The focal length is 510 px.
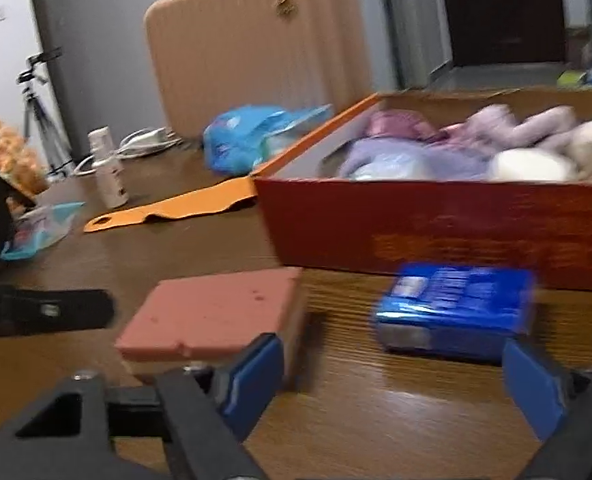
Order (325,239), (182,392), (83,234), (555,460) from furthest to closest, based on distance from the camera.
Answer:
(83,234), (325,239), (182,392), (555,460)

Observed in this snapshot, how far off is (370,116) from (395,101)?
0.03 metres

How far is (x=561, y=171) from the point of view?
0.33 m

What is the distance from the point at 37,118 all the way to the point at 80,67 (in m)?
1.80

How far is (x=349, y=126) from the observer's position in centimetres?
45.5

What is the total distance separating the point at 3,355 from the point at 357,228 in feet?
0.99

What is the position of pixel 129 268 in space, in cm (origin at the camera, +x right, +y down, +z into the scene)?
(-15.2, 2.6, 44.4)

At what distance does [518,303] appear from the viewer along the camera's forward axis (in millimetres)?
232

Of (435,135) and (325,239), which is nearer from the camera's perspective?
(325,239)

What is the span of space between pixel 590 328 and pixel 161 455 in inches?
9.10

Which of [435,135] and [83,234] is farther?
[83,234]

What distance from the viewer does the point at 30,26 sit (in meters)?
2.49

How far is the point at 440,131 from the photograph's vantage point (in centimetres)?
44.9

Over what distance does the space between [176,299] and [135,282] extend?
12.4 cm

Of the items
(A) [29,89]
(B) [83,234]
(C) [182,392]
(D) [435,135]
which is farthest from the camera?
(A) [29,89]

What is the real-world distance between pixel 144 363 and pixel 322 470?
122 mm

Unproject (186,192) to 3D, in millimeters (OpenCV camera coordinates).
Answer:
(-130, -55, 591)

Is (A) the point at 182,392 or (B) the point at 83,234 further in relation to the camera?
(B) the point at 83,234

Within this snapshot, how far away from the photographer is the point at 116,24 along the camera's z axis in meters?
3.52

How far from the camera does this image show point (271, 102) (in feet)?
2.15

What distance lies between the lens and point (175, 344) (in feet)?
0.87

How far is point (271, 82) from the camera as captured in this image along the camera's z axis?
642mm

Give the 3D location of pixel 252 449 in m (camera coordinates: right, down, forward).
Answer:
(-0.024, 0.099, 0.227)
